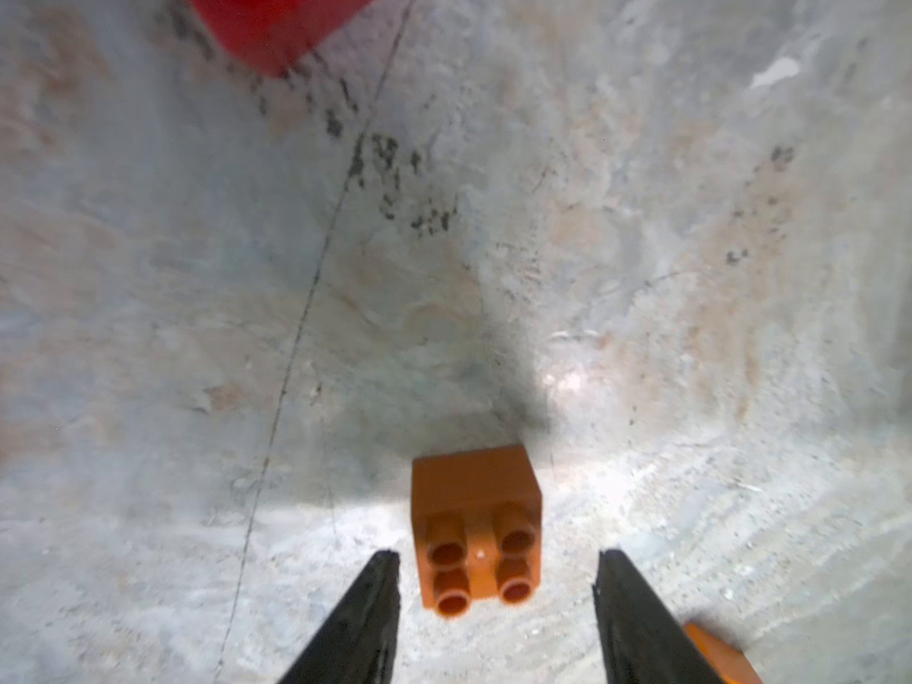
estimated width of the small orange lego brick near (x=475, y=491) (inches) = 1.2
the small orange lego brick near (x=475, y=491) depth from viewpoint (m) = 0.096
